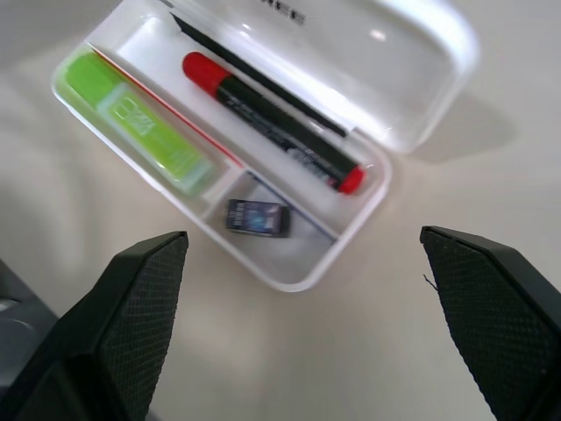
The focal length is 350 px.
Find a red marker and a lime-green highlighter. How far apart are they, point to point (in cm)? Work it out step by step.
Red marker: at (330, 164), depth ≈ 17.9 cm
Lime-green highlighter: at (100, 85), depth ≈ 20.2 cm
Difference across the image ≈ 14.1 cm
Depth difference = 20.2 - 17.9 = 2.3 cm
Total distance = √(difference across the image² + depth difference²) = √(14.1² + 2.3²) = 14.3 cm
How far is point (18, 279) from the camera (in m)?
0.203
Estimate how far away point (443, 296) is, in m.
0.090
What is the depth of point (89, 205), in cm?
20.9
